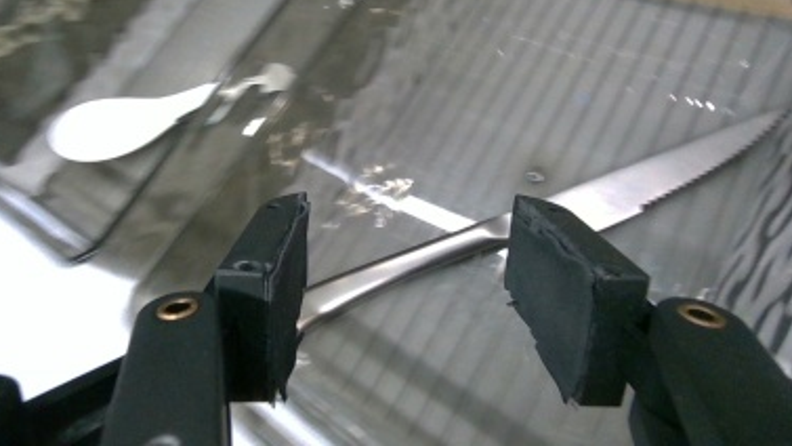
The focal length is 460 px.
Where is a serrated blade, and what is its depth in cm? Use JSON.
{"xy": [610, 198], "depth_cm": 18.4}
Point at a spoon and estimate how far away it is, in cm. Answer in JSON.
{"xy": [106, 127], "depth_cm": 25.7}
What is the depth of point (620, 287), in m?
0.067
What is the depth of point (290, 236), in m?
0.083
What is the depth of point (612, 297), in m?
0.068
